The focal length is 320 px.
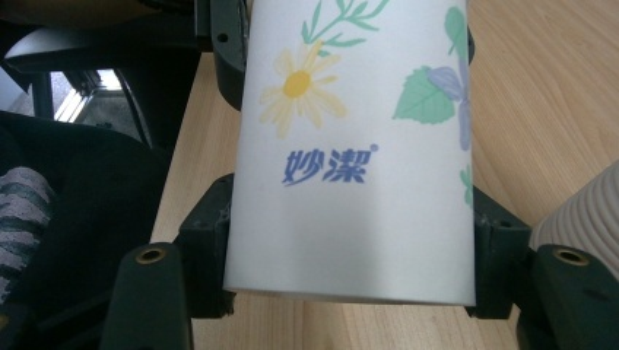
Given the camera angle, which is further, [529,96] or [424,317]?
[529,96]

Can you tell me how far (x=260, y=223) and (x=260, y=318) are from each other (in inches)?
4.56

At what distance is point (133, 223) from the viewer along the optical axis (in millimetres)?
239

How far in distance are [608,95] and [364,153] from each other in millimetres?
347

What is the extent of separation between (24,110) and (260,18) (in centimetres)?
146.7

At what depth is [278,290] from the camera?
62 millimetres

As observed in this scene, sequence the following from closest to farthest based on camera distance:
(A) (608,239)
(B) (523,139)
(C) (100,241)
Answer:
(A) (608,239)
(C) (100,241)
(B) (523,139)

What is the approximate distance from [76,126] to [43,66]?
123 mm

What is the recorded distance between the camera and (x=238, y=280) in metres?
0.07

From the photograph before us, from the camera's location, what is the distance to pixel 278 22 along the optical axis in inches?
2.77

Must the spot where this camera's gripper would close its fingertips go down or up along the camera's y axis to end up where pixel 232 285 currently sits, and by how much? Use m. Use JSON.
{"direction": "down", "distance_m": 0.017}

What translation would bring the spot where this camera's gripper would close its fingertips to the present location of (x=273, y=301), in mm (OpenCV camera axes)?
(-27, 60, 54)

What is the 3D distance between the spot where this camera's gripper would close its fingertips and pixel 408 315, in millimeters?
94

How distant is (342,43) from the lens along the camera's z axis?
64 mm

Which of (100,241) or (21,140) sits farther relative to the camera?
(21,140)

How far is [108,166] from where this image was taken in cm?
27.2

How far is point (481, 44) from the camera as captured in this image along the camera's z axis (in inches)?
13.14

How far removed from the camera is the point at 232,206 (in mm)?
74

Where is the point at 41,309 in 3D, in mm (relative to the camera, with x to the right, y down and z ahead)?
(-159, 81, 187)

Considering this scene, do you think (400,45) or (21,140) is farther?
(21,140)

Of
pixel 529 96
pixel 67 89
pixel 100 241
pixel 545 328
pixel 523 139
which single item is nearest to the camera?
pixel 545 328

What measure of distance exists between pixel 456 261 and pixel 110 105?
1.45 meters

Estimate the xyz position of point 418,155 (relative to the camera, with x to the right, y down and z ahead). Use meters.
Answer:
(0.021, -0.004, 0.062)

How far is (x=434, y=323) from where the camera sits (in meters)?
0.16

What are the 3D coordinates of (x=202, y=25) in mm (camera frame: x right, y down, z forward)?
(-49, -68, 145)

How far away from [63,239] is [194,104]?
0.444 ft

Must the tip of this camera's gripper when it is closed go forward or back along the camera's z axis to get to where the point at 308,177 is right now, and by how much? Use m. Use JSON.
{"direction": "back", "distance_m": 0.050}
